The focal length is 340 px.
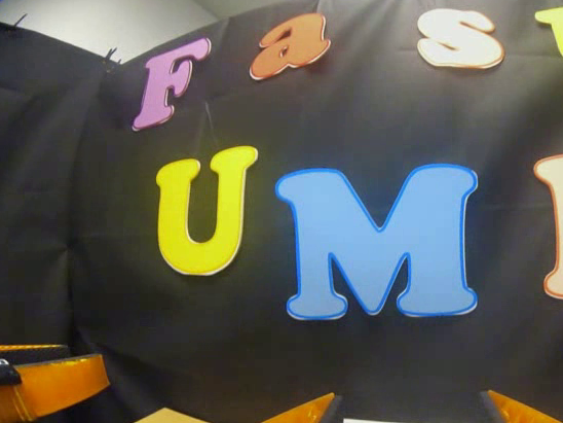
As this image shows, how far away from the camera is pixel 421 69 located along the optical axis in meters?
0.556

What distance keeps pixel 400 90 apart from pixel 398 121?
81 millimetres

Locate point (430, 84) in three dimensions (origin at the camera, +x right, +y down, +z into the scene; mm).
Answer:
(253, -282, 541)

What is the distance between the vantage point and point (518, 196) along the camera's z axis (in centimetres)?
43.9

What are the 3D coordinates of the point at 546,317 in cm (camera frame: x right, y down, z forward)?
(41.8, 19.1, 38.1)

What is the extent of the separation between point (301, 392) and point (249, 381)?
0.117 m

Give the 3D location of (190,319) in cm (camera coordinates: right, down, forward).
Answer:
(-21.5, 24.5, 67.2)

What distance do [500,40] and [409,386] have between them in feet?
2.633

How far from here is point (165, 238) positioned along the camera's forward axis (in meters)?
0.735

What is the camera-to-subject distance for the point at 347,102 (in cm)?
60.4

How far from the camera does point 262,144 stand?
2.181ft

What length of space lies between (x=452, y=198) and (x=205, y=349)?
59.5 centimetres

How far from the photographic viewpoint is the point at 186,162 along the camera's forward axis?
75.1 cm

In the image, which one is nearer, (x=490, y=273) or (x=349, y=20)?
(x=490, y=273)

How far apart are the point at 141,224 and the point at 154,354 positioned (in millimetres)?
346

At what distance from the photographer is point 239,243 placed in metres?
0.643

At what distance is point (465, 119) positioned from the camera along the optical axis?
0.500 m

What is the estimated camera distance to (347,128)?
0.591m

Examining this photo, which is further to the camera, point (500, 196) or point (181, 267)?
point (181, 267)

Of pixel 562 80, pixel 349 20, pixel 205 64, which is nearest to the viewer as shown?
pixel 562 80

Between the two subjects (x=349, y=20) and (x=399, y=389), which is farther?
(x=349, y=20)

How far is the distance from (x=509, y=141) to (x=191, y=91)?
75.5 cm

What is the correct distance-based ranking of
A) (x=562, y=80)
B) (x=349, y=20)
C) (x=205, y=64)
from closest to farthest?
(x=562, y=80)
(x=349, y=20)
(x=205, y=64)
